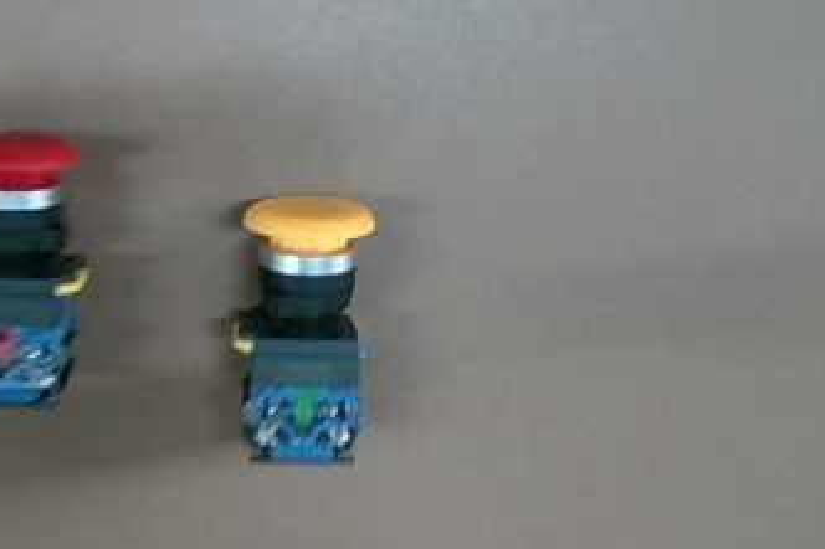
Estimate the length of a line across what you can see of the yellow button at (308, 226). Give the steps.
True span ≈ 3.9 cm
Opposite edges: (244, 226), (373, 226)
Apparent span = 373 − 244 = 129 px
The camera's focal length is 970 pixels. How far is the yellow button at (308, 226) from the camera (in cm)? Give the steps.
Depth = focal length × true span ÷ apparent span = 970 × 3.9 ÷ 129 = 29.3 cm
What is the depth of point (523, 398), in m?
0.33
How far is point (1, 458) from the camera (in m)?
0.32
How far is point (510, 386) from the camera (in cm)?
32.8
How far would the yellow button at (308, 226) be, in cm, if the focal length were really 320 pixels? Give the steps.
Depth = focal length × true span ÷ apparent span = 320 × 3.9 ÷ 129 = 9.7 cm
